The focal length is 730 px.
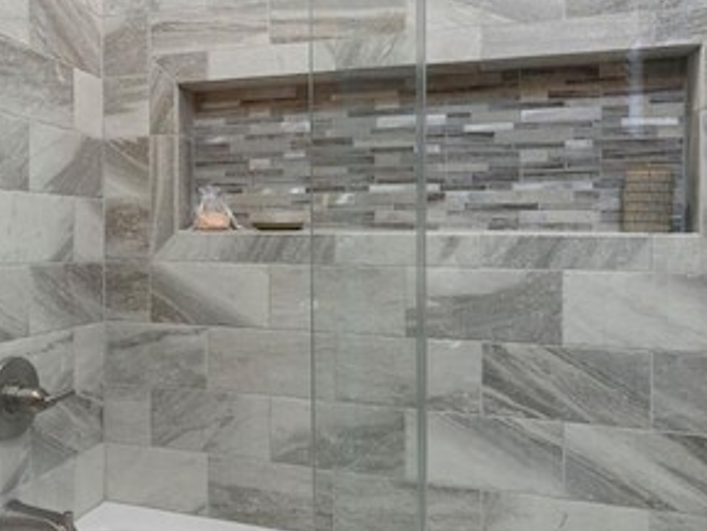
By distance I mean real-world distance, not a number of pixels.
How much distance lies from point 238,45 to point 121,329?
76 centimetres

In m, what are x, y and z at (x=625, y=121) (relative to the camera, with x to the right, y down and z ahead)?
(0.56, -0.31, 1.67)

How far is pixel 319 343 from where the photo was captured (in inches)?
46.6

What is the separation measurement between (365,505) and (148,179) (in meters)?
1.01

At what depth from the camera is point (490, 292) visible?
64.7 inches

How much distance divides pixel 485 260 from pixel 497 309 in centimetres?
11

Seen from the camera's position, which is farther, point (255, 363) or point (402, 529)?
point (255, 363)

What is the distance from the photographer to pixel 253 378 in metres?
1.74

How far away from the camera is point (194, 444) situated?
1775mm

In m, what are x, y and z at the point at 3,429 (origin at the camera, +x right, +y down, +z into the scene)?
(-0.73, 0.34, 1.43)

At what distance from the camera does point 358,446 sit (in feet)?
3.69

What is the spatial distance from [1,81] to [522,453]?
1.35 metres

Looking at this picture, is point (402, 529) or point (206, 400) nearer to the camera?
point (402, 529)

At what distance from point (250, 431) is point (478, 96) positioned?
3.09ft

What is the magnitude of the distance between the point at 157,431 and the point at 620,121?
1.28m

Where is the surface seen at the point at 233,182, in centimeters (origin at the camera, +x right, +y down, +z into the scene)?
(-31, -21, 184)

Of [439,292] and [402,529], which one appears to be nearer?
[402,529]

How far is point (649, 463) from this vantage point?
5.28 ft

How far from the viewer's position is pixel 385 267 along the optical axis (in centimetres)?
115

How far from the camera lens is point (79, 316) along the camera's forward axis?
1.69 meters

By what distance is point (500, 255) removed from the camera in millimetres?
1638
